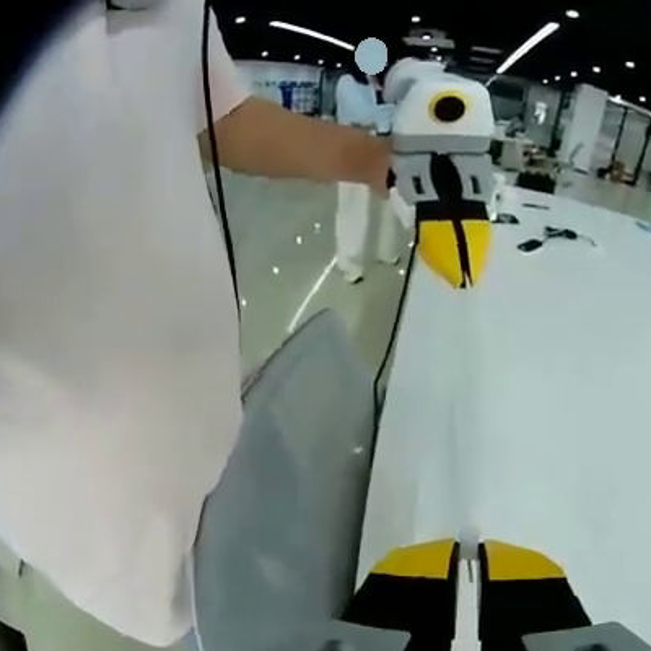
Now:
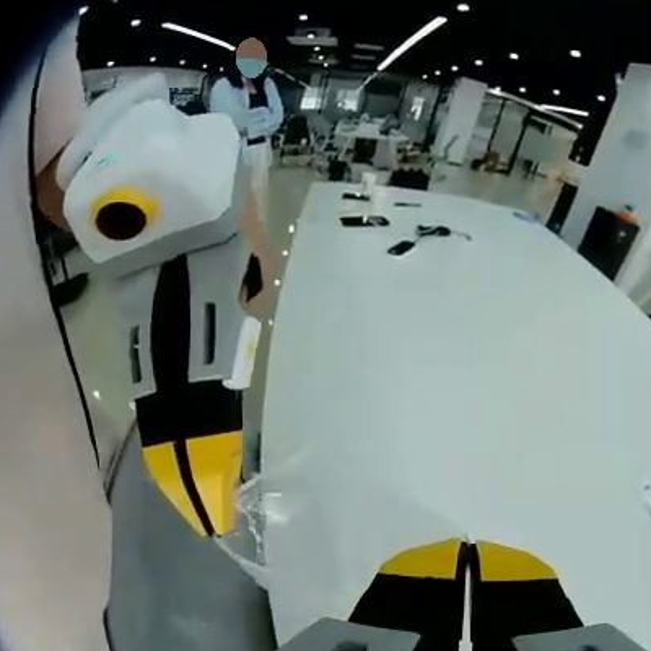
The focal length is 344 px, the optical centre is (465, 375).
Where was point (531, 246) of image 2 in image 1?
out of view
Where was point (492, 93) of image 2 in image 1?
[613, 101]
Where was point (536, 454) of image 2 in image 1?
[636, 450]
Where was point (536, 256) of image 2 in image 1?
out of view
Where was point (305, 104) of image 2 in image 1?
hidden
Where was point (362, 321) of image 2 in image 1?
[490, 307]
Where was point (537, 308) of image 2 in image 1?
out of view
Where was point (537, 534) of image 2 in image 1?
[623, 522]
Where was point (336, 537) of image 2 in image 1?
[439, 489]
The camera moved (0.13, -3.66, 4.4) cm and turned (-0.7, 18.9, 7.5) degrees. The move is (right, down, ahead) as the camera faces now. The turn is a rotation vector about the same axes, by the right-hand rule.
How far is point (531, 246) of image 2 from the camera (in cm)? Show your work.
Same point in image 1: out of view, so can't triangulate
Depth by eye: about 132.7 cm
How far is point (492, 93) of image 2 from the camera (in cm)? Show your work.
Same point in image 1: (613, 101)
Lens distortion: too large to triangulate
Depth by eye: about 490.5 cm
